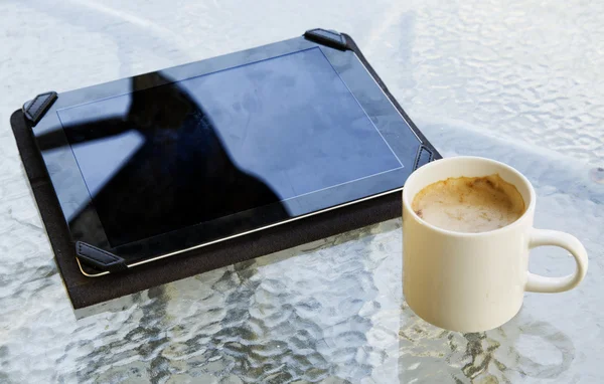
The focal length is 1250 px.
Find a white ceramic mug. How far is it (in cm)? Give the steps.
Location: (475, 257)
Edges: (403, 229), (572, 288)
Size in the image = √((572 - 403)² + (288 - 229)²) = 179 px
Real size ≈ 10.6 cm
Distance = focal length × real size / size in the image = 1250 × 10.6 / 179 = 74.0 cm
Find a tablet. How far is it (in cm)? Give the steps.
Location: (221, 149)
Edges: (52, 185), (403, 116)
Size in the image = √((403 - 52)² + (185 - 116)²) = 358 px
Real size ≈ 25.3 cm
Distance = focal length × real size / size in the image = 1250 × 25.3 / 358 = 88.3 cm
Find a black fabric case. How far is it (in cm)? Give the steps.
Location: (209, 252)
Edges: (52, 246), (439, 156)
Size in the image = √((439 - 52)² + (246 - 156)²) = 397 px
Real size ≈ 26.6 cm
Distance = focal length × real size / size in the image = 1250 × 26.6 / 397 = 83.8 cm
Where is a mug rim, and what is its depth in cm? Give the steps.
Location: (469, 233)
Edges: (403, 193), (535, 199)
Size in the image = √((535 - 403)² + (199 - 193)²) = 132 px
Real size ≈ 7.9 cm
Distance = focal length × real size / size in the image = 1250 × 7.9 / 132 = 74.8 cm
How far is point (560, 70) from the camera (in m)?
0.99
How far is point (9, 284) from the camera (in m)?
0.85
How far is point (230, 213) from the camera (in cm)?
83.8
